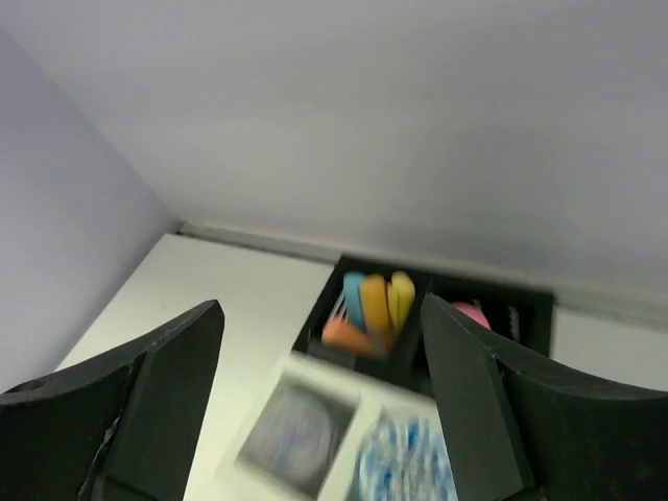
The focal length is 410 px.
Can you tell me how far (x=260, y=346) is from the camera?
53.6 cm

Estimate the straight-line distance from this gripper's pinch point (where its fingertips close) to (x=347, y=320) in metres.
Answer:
0.228

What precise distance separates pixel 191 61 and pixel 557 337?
474 millimetres

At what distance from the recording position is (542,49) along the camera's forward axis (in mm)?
279

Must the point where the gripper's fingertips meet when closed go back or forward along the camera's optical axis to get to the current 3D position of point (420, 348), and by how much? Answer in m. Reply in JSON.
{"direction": "forward", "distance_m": 0.179}

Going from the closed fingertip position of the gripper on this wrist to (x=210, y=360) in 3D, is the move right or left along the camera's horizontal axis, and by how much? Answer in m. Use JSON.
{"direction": "left", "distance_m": 0.036}

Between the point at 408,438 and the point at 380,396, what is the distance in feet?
0.198

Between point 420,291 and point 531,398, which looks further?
point 420,291

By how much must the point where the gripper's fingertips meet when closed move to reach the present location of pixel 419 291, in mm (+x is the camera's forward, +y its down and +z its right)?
(203, 13, 76)

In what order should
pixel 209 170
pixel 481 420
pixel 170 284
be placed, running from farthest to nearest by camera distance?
pixel 170 284 → pixel 209 170 → pixel 481 420

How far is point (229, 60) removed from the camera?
0.410 metres

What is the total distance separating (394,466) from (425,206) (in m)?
0.286

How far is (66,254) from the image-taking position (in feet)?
2.125

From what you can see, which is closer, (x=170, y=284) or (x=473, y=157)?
(x=473, y=157)

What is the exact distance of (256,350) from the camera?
534 mm

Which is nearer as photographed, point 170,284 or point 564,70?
point 564,70

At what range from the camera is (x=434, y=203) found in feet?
1.457

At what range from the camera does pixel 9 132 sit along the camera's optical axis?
0.564m

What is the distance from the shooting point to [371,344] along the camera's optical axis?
0.346 m

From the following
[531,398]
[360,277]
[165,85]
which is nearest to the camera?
[531,398]

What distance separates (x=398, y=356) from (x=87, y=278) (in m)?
0.585

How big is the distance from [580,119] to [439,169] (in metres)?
0.129

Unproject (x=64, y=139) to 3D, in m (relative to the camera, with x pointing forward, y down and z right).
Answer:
(0.621, -0.174, -0.414)

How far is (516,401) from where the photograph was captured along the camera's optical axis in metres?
0.073

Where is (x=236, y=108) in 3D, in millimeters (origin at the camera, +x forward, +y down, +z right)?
(462, -163, -112)

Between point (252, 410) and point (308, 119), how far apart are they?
0.285 meters

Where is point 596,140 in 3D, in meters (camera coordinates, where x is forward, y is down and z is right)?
(0.311, -0.086, 0.199)
